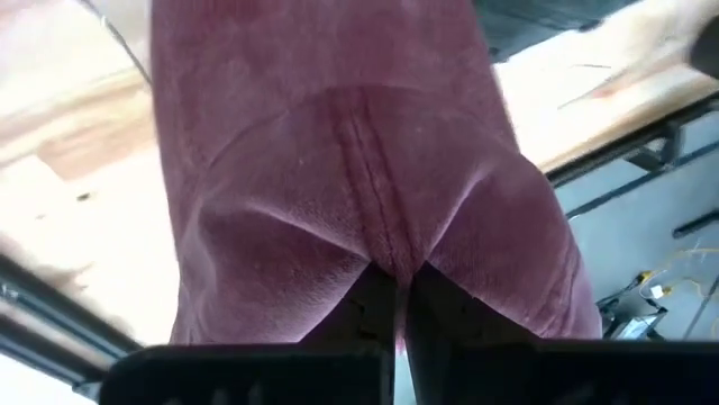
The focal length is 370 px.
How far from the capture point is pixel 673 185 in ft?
7.592

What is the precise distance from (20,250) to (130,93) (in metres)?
0.198

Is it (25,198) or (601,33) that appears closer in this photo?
(25,198)

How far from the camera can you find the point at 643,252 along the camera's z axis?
271.7cm

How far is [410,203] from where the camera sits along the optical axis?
9.9cm

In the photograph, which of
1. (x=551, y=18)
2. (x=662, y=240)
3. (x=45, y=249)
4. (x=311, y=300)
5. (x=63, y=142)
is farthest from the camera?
(x=662, y=240)

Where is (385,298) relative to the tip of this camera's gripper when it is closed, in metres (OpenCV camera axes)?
(-0.007, 0.001, -0.036)

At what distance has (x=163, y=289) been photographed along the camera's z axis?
0.404 metres

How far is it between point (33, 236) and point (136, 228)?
3.37 inches

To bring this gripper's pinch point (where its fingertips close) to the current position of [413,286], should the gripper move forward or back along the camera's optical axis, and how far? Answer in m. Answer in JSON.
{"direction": "back", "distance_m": 0.028}

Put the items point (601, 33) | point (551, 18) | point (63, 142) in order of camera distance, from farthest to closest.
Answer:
point (601, 33) → point (63, 142) → point (551, 18)

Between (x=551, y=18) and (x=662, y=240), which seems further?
(x=662, y=240)

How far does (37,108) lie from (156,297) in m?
0.224

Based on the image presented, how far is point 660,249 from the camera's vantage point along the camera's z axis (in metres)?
2.774

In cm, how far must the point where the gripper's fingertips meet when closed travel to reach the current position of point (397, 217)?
1.9

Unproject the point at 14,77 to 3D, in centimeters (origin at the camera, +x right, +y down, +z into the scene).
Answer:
(-25.3, -9.1, 25.8)

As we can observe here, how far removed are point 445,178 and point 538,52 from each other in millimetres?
369

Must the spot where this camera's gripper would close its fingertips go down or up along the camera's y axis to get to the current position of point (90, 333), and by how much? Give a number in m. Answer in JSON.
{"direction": "down", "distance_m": 0.128}

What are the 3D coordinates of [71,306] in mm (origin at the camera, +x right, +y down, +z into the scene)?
(-314, 109, 381)

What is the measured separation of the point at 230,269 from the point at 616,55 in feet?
1.690

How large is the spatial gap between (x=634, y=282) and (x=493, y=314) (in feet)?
12.084

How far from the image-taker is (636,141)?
1.697 ft

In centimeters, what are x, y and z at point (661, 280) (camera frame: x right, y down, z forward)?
(253.0, 65.9, 307.2)

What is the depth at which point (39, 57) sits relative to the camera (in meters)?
0.257

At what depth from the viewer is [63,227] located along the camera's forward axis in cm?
33.1

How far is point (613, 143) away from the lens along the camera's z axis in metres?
0.520

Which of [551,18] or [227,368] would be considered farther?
[551,18]
